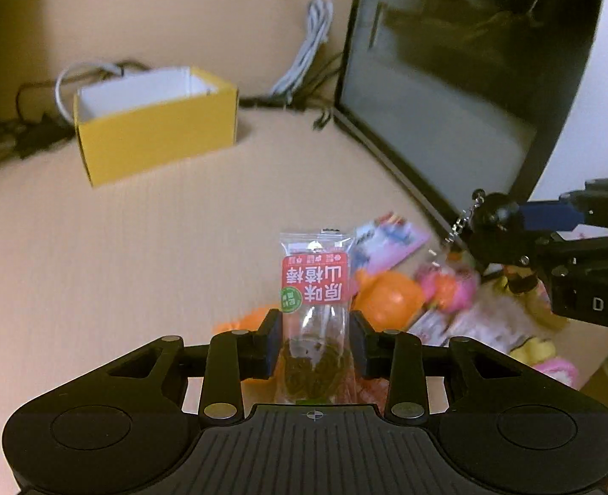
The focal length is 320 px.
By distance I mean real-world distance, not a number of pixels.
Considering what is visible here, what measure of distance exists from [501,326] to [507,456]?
222mm

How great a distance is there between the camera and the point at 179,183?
1.009 feet

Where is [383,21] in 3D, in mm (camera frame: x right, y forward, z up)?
(97, 312, 283)

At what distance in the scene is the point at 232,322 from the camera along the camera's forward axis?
196 millimetres

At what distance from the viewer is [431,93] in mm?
268

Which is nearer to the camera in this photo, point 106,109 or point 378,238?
point 378,238

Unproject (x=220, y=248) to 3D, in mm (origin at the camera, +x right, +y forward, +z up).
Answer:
(-68, 249, -1)

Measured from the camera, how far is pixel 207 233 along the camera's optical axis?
0.854ft

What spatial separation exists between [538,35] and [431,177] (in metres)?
0.178

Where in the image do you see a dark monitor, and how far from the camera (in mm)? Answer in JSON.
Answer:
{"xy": [461, 67], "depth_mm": 224}

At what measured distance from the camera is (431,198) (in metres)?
0.293

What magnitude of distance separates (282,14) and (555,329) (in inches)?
21.30

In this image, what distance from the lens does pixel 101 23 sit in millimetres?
300

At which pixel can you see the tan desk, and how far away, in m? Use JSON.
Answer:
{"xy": [142, 237], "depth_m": 0.245}

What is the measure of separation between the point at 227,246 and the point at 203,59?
341 mm

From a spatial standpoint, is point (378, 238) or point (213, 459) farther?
point (378, 238)

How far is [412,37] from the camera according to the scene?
0.274 m

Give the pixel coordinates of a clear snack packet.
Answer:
[316, 296]

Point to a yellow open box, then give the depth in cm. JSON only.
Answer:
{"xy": [156, 124], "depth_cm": 29.0}

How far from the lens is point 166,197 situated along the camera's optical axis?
28.8cm

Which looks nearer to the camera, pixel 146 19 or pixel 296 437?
pixel 296 437
